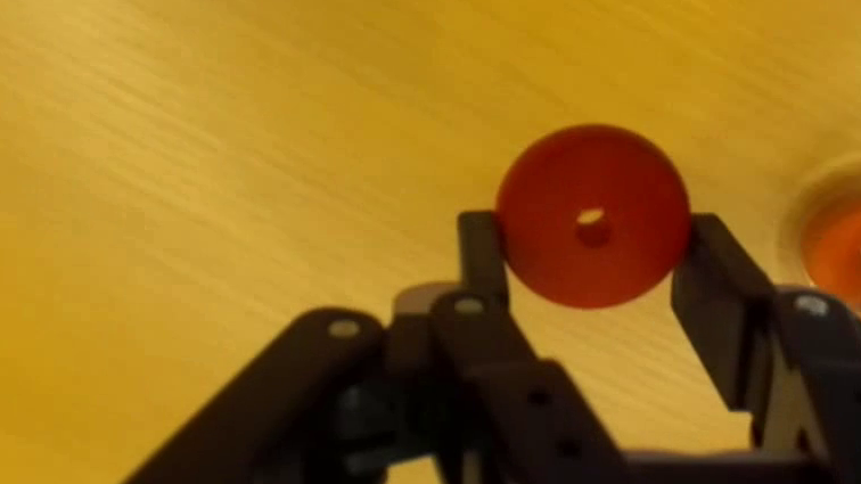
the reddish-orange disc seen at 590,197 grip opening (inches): 1.3
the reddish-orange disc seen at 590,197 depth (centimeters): 15.3
